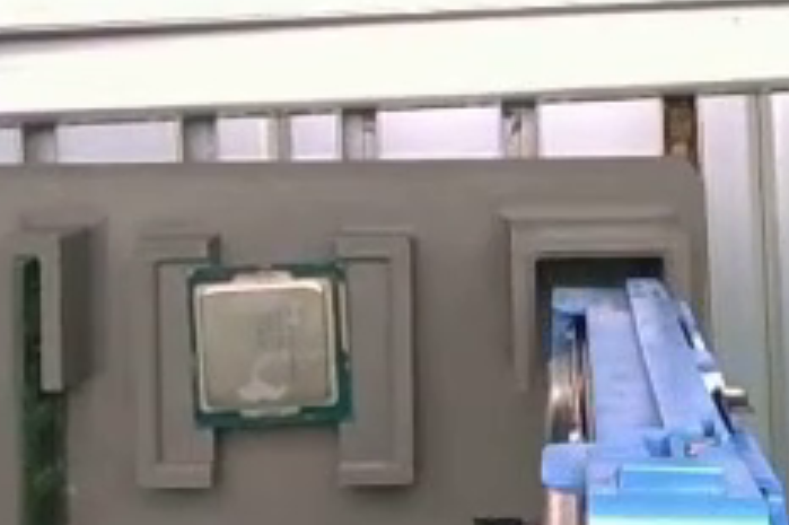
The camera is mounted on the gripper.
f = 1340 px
Question: 0.8 in: is the processor chip wider than that?
Answer: yes

Question: depth from camera for the processor chip
Measure in inches.
Answer: 12.3 in

